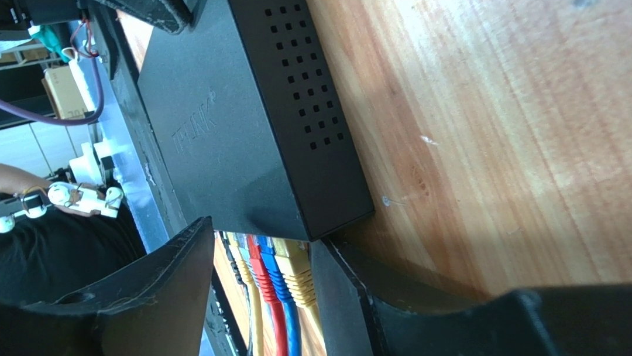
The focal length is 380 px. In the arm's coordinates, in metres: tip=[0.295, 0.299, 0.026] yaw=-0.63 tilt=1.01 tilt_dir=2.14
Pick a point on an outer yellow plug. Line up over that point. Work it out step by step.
Outer yellow plug: at (298, 271)
Going straight down, the gripper lands at: (266, 226)
Offset right in the picture: about 0.020 m
Offset up in the picture: about -0.009 m
Picture right, in the arm's axes = (cos(yaw), sin(yaw)) = (cos(-0.63), sin(-0.63)) = (0.808, -0.589)
Picture up, in the arm's axes = (-sin(yaw), cos(yaw)) = (0.589, 0.808)
Move = offset right * picture right + offset up * picture up = 0.020 * (0.808, -0.589) + (-0.009) * (0.589, 0.808) = (0.011, -0.019) m
Goal = tip + move = (0.295, 0.299) + (0.011, -0.019) = (0.306, 0.280) m
Distance to move = sqrt(0.011^2 + (-0.019)^2) = 0.022 m
Lined up already (within 0.02 m)? 0.022 >= 0.02, so no
